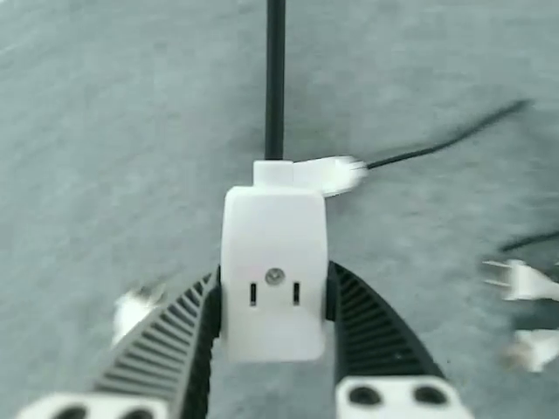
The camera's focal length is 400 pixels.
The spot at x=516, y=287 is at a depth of 225 millimeters.
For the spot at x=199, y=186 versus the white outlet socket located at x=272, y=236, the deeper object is the spot at x=199, y=186.
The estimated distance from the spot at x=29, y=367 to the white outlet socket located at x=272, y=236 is 179 millimeters.
